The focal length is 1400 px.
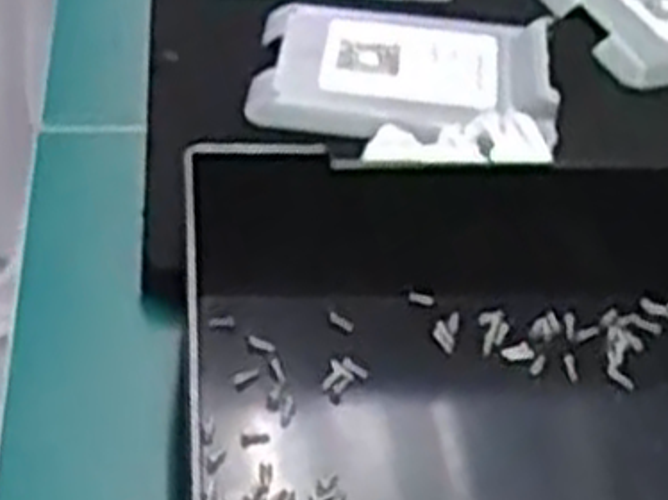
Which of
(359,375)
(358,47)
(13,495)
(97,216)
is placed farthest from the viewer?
(358,47)

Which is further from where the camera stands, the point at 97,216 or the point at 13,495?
the point at 97,216

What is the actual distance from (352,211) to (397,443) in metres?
0.068

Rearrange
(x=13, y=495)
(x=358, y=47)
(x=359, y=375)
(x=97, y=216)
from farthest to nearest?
1. (x=358, y=47)
2. (x=97, y=216)
3. (x=359, y=375)
4. (x=13, y=495)

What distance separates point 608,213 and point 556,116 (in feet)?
0.197

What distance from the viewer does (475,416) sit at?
0.377 m

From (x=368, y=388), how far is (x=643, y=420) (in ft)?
0.237

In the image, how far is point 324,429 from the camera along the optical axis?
0.368 m

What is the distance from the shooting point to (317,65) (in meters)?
0.488

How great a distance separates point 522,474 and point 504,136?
126mm

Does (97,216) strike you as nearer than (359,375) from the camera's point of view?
No

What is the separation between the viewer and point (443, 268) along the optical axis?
1.378 feet

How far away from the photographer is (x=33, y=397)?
0.387 meters

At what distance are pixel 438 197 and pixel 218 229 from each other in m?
0.063

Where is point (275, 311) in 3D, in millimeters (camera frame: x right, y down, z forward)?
(-17, 17, 400)

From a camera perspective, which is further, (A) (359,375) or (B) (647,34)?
(B) (647,34)

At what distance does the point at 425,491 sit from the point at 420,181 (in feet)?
0.288

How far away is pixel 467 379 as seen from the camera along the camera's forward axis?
388 millimetres

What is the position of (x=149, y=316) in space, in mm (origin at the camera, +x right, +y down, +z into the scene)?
(-54, 20, 411)

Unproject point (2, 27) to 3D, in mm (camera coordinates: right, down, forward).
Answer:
(-360, -241, 1486)

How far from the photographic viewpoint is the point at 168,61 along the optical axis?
0.496 m

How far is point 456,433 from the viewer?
0.370m

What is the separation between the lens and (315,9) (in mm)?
515
